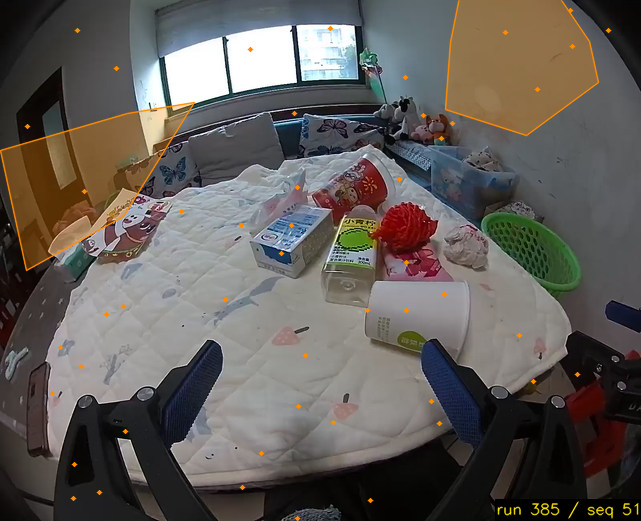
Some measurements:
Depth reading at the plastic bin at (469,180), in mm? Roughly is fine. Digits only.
886
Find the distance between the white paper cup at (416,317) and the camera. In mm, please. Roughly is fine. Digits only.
176
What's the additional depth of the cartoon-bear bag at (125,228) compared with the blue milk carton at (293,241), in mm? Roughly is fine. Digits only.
143
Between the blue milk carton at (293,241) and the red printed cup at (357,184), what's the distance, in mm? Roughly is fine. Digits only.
139
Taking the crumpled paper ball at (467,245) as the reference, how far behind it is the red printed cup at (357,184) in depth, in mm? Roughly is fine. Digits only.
79
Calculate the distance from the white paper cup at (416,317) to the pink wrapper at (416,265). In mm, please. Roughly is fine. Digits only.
94
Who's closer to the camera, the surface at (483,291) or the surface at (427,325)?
surface at (427,325)
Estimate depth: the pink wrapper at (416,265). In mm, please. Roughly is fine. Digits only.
254
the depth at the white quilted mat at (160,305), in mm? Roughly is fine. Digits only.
281
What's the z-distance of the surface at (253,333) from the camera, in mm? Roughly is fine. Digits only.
241
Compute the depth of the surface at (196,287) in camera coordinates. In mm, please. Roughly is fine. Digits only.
302
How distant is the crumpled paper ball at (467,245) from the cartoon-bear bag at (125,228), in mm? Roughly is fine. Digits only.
656
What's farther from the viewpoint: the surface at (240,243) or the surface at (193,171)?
surface at (193,171)
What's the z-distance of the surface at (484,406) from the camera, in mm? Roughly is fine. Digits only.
58
